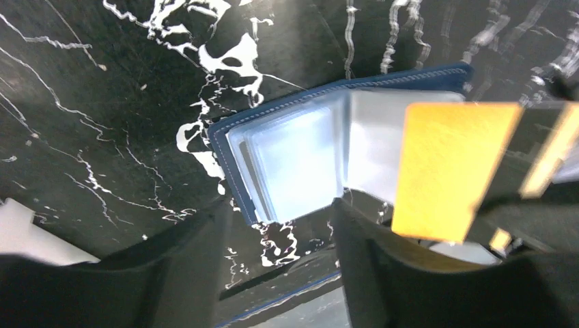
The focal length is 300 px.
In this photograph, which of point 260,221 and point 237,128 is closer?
point 237,128

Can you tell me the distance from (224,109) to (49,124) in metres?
0.080

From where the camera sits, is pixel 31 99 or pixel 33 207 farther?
pixel 33 207

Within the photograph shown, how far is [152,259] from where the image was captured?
71 mm

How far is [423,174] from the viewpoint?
0.423ft

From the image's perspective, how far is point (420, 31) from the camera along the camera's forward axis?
169 millimetres

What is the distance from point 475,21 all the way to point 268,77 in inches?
5.27

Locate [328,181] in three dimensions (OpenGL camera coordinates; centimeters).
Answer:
(3.2, -1.0, -21.5)

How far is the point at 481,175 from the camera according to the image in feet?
0.394

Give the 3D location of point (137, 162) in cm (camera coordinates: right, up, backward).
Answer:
(-8.2, 0.3, -16.4)

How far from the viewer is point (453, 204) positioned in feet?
0.441

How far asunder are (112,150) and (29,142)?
0.111 ft

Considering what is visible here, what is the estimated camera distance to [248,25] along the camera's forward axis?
0.440ft

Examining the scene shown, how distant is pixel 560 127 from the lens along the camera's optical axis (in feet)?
0.320

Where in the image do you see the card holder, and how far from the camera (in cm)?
(300, 160), 18.9 cm

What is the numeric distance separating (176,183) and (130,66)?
0.259 feet

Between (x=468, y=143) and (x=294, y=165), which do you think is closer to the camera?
(x=468, y=143)

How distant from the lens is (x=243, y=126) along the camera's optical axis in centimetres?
16.4
